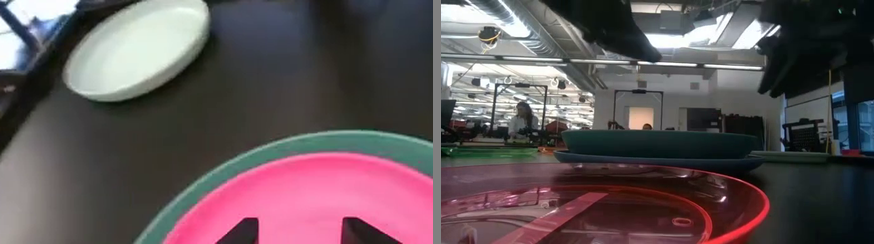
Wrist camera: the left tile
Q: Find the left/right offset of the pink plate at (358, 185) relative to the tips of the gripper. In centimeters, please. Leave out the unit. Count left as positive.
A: -4.9
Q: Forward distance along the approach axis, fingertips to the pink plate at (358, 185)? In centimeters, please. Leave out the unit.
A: 13.2
